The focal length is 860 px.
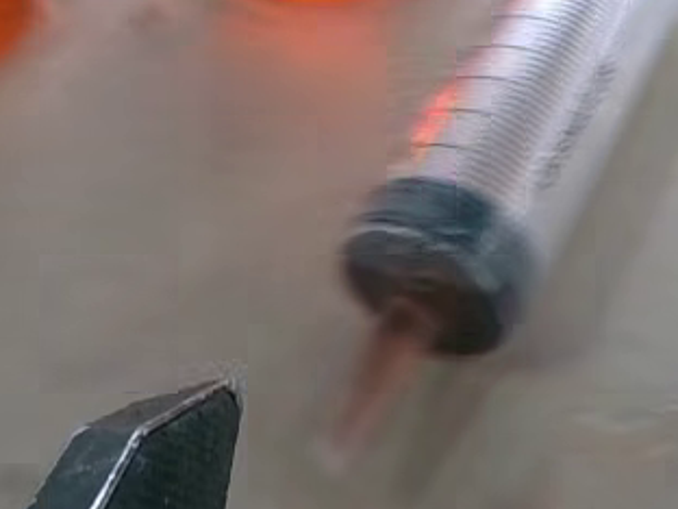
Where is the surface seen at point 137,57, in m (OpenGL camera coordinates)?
(-0.051, 0.050, -0.235)

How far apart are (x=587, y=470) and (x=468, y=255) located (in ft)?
0.14

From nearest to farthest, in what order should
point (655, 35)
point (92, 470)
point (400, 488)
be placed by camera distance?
point (92, 470) → point (400, 488) → point (655, 35)

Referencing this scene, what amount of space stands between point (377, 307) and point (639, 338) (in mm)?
49

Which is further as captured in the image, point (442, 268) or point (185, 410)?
point (442, 268)

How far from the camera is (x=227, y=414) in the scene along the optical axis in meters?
0.10

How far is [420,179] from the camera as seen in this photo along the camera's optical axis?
6.29 inches

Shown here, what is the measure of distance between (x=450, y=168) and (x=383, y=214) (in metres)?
0.02

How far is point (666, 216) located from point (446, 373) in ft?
0.18

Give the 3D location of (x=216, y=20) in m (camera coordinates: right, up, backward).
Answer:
(-0.032, 0.061, -0.241)

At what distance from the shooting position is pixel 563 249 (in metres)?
0.17

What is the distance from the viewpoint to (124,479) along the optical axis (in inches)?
2.86

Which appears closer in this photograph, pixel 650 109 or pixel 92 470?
pixel 92 470

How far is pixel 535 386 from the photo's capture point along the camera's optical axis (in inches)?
5.89

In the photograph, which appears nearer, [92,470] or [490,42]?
[92,470]

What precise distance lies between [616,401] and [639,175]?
0.175ft

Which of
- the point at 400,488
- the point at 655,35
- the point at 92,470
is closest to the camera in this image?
the point at 92,470

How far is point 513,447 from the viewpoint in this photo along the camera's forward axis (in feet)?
0.47

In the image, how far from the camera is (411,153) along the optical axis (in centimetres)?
16.8

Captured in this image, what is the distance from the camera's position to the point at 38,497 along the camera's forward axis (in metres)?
0.07

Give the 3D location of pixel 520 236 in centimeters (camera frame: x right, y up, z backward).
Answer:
(3.4, 0.3, -15.8)

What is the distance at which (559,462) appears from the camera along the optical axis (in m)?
0.14
